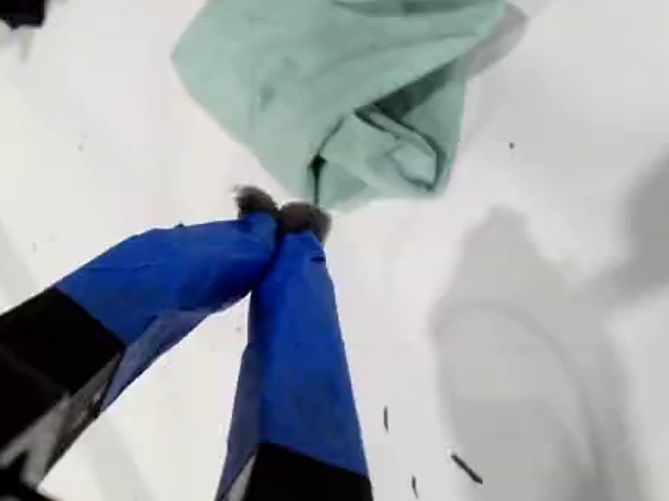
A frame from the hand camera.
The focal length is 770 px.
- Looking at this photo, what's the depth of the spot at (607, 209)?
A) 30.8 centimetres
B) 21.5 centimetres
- A
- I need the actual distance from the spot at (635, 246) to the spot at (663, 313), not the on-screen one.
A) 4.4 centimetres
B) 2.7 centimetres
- B
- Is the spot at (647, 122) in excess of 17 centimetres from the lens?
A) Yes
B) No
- A
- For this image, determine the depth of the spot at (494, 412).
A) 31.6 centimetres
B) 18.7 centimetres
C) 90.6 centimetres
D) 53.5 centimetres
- A
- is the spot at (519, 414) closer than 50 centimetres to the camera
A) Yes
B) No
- A
